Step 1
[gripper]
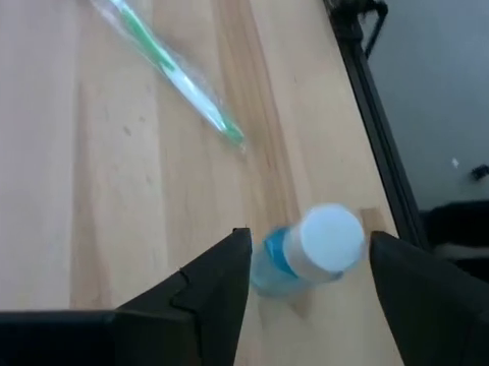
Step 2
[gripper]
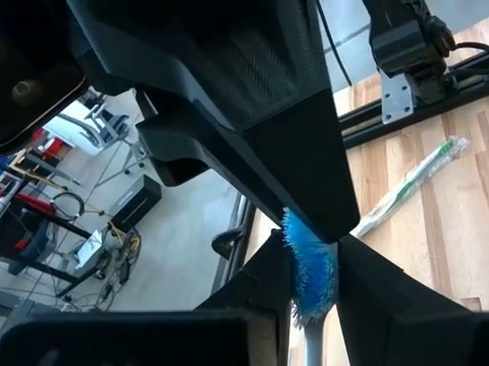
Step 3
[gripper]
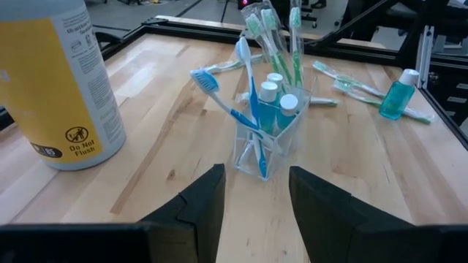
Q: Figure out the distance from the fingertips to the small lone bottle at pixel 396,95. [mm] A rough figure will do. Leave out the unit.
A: 423
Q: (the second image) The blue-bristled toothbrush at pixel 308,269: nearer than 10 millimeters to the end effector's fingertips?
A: No.
